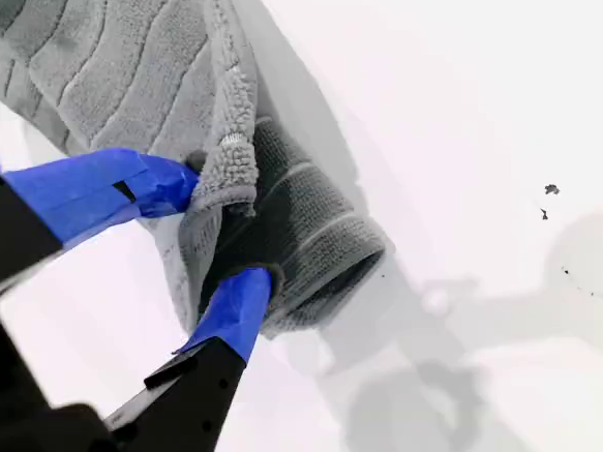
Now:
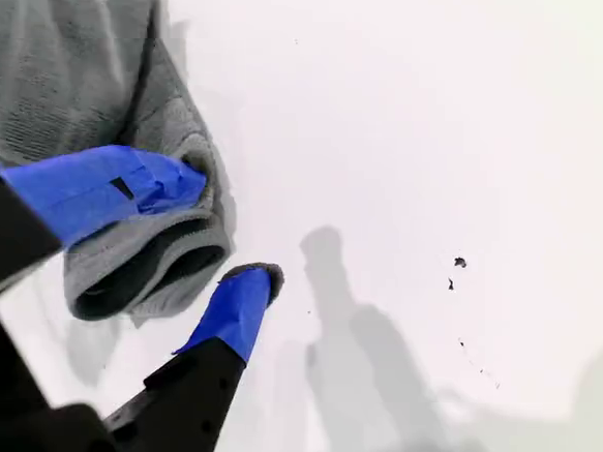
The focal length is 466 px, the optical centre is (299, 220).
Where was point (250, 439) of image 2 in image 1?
[327, 377]
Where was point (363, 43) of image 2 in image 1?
out of view
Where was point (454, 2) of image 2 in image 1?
out of view
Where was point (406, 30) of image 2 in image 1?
out of view
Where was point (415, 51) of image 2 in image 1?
out of view
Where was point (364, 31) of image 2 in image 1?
out of view
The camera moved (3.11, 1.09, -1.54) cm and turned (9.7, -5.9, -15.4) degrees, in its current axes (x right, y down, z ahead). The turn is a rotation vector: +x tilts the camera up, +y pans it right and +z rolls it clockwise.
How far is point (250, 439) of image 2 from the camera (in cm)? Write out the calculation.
Same point in image 1: (327, 377)
Lens distortion: small
Corrected for the turn = (327, 377) rotated by (-9.7, 5.9, 15.4) degrees = (321, 481)
Disparity in x = 321 - 250 = 71 px
Pixels from centre = 321 - 299 = 22 px
Depth = (focal length · move right - pixels from centre · move ahead) / disparity = (466 · 3.11 - 22 · (-1.54)) / 71 = (1449.26 - (-33.88)) / 71 = 1483.14 / 71 = 20.9 cm
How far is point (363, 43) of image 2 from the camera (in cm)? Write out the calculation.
Same point in image 1: out of view, so can't triangulate
Estimated depth ≈ 19.8 cm
